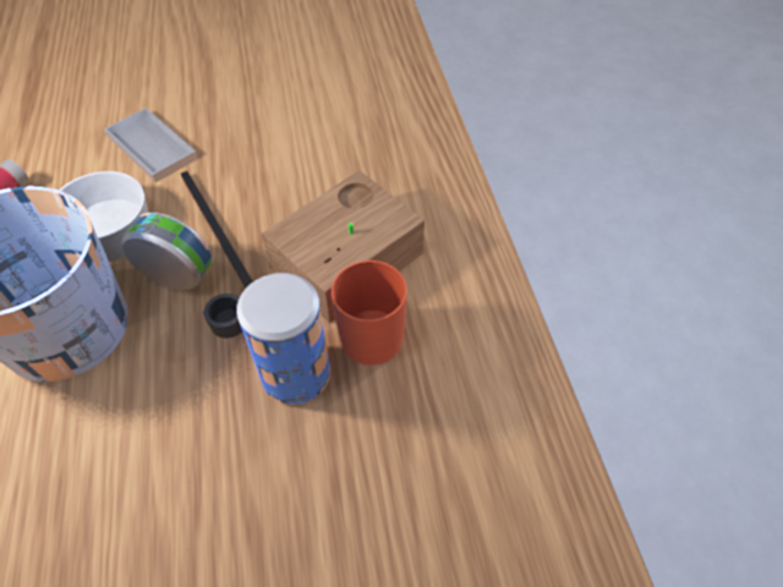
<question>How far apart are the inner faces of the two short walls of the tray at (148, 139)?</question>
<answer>about 0.109 m</answer>
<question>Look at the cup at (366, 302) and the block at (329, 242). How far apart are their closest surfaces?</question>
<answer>about 0.009 m</answer>
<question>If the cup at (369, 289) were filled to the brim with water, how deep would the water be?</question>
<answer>about 0.076 m</answer>
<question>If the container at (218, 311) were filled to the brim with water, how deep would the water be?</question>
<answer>about 0.020 m</answer>
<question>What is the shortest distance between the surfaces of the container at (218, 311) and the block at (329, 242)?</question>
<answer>about 0.054 m</answer>
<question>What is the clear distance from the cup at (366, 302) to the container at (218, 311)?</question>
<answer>about 0.094 m</answer>
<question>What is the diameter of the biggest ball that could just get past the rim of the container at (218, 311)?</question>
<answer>about 0.031 m</answer>
